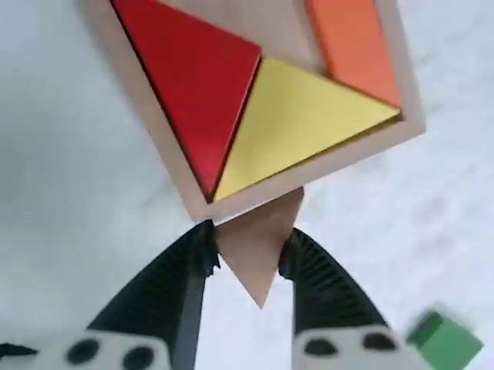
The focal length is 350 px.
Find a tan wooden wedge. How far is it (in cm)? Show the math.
Position in the image: (258, 267)
Edge pixels: (220, 225), (282, 248)
Apparent span = √((282 − 220)² + (248 − 225)²) = 66 px
Real span ≈ 2.5 cm
Distance = focal length × real span / apparent span = 350 × 2.5 / 66 = 13.3 cm
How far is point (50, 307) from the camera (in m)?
0.179
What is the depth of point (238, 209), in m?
0.168
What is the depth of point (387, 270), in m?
0.196
